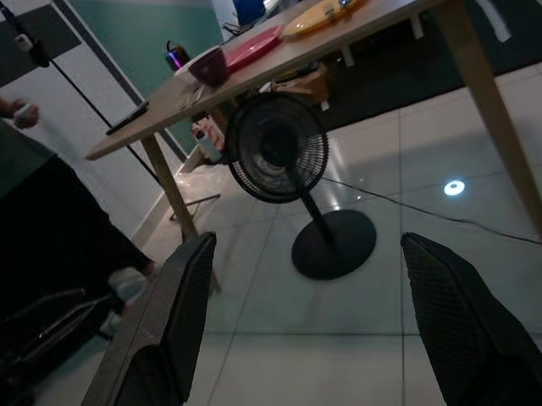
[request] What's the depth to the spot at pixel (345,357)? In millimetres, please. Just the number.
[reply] 935
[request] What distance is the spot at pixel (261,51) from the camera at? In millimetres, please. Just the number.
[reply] 802
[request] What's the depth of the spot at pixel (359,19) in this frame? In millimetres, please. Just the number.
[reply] 637
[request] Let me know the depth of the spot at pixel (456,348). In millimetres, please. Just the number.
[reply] 78
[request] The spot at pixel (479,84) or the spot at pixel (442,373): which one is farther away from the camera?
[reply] spot at pixel (479,84)
